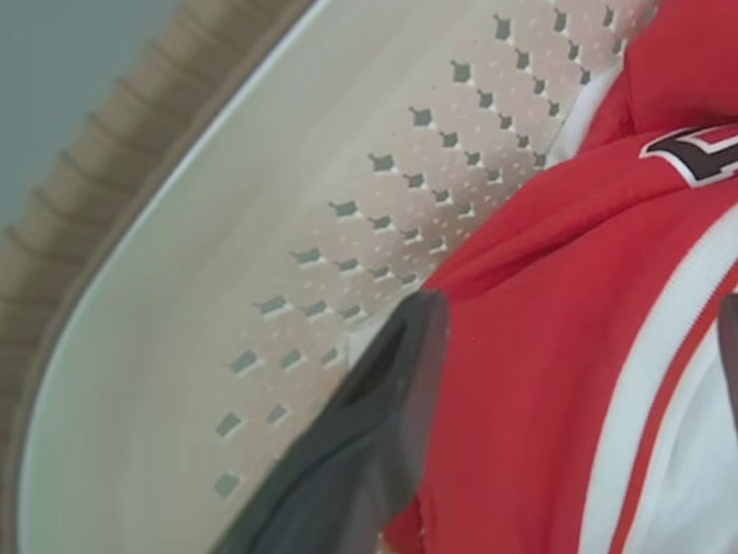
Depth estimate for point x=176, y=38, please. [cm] ~11.4 centimeters.
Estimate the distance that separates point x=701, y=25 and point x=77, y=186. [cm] ~12.9 centimeters.
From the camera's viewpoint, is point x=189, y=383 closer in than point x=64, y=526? No.
